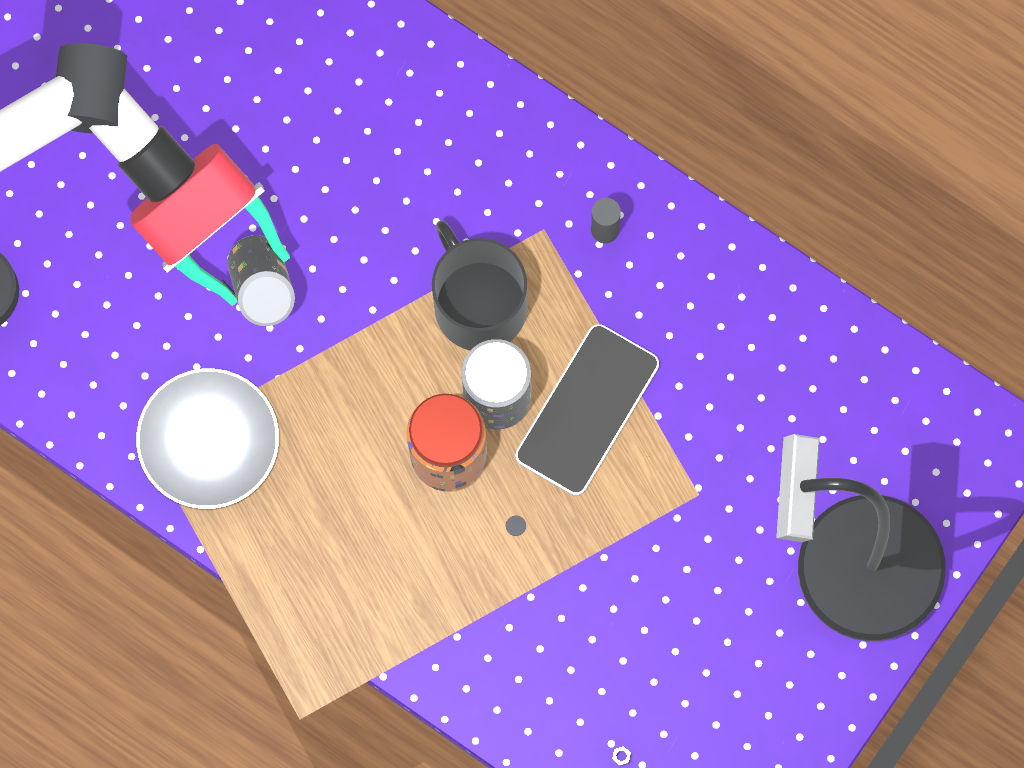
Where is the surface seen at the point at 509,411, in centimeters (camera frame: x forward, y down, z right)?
(409.4, 2.6, -0.2)

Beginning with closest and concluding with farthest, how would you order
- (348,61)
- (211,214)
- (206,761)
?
(211,214) < (348,61) < (206,761)

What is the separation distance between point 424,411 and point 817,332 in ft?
1.370

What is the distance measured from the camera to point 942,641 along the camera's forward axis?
5029 mm

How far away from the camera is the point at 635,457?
417.0 cm

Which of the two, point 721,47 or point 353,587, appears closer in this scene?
point 353,587

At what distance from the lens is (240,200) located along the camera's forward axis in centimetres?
397.9

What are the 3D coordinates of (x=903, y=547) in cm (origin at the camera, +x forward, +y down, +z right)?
(413.3, 15.8, 37.8)

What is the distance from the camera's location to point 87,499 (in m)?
5.071

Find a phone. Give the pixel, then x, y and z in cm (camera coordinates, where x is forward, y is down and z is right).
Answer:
(587, 409), at (417.1, 2.5, 7.4)

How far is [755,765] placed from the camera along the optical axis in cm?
411.1

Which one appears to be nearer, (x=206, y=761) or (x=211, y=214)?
(x=211, y=214)

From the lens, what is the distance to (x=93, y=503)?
5.070 m

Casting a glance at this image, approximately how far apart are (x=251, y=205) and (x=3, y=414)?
1.211 feet

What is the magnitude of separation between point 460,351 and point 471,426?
169mm

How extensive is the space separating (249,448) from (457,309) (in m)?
0.245

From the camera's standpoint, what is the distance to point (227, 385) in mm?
4171

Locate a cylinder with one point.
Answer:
(605,220)

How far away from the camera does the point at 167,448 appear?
4.170m
